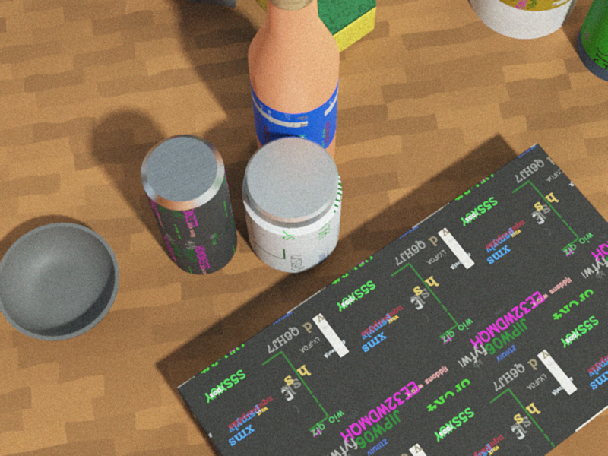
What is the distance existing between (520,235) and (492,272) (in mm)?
34

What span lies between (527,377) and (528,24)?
0.295m

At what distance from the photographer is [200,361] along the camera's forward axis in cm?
73.9

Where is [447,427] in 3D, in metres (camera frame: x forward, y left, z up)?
(0.669, -0.093, -0.130)

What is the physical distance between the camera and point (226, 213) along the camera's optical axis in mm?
689

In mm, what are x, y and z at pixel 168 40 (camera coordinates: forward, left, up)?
(836, 111, 153)

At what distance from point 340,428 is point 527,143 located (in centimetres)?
28.1

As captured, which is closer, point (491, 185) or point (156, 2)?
point (491, 185)

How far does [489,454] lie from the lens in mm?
662

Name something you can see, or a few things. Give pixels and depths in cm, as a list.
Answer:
- bowl (58, 281): 75.7 cm

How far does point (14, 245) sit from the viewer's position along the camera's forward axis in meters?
0.742

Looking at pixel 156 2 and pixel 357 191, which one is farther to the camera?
pixel 156 2

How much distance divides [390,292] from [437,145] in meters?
0.153

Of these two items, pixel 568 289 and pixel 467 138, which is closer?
pixel 568 289

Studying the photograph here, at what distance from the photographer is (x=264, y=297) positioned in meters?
0.756

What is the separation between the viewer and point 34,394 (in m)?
0.731

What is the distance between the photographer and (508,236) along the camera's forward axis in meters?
0.717

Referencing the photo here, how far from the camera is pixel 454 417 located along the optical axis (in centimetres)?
67.1
